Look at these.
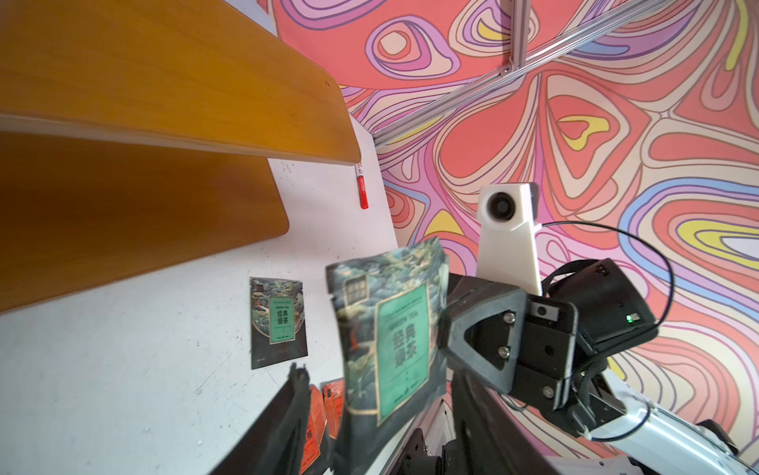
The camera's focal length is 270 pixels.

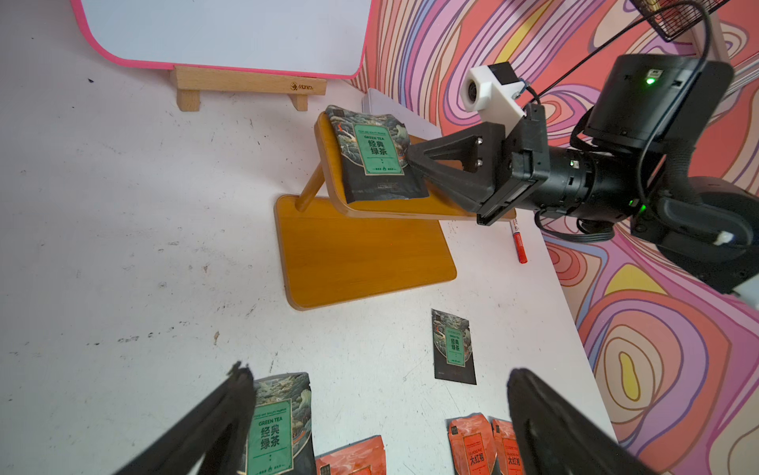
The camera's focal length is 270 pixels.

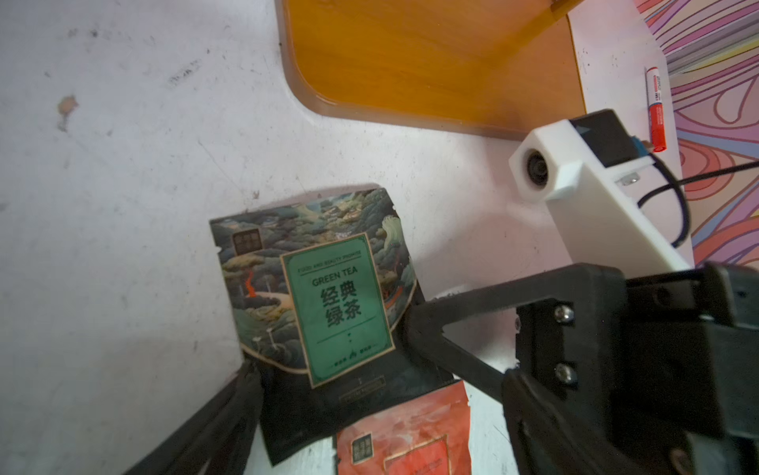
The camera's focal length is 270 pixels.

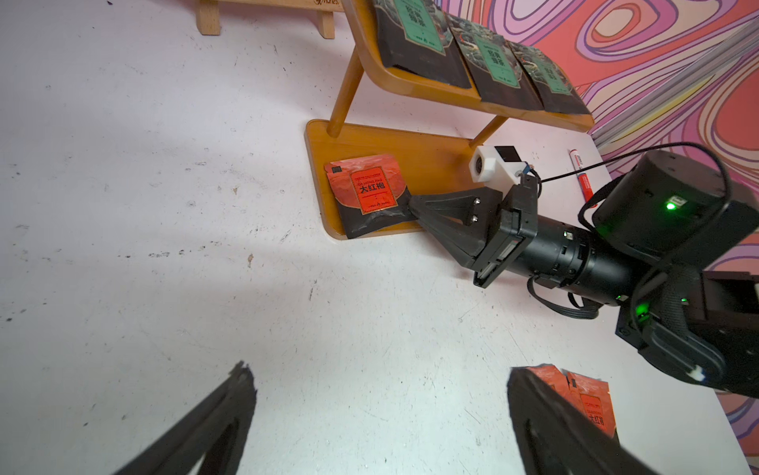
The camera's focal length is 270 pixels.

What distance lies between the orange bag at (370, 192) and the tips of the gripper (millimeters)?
198 millimeters

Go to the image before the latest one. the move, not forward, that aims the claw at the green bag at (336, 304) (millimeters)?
19 millimeters left, then 14 millimeters up

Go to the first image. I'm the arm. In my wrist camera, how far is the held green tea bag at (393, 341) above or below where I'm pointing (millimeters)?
3 millimeters up

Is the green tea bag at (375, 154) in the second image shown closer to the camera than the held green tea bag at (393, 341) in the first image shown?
no

